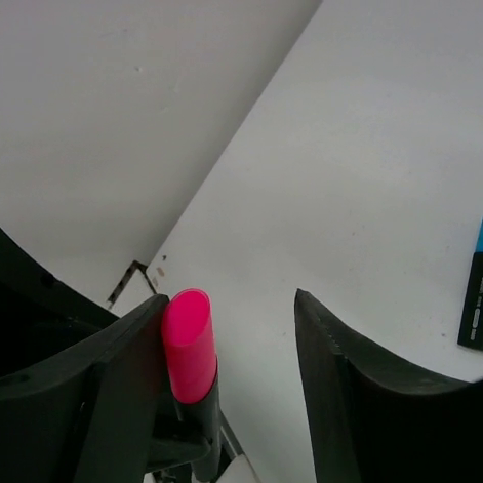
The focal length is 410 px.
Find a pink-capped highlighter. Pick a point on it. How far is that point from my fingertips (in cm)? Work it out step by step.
Where the fingertips would meet: pixel (232, 301), depth ≈ 14.9 cm
Pink-capped highlighter: pixel (187, 330), depth ≈ 13.0 cm
Ahead = object depth - fingertip depth = 13.0 - 14.9 = -1.9 cm
Right of the fingertips ≈ -1.4 cm
Down from the fingertips ≈ 0.7 cm
Straight-line distance = sqrt(ahead^2 + right^2 + down^2) = sqrt((-1.9)^2 + (-1.4)^2 + 0.7^2) = 2.5 cm
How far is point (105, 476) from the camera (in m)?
0.078
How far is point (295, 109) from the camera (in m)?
0.567
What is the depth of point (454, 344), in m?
0.308
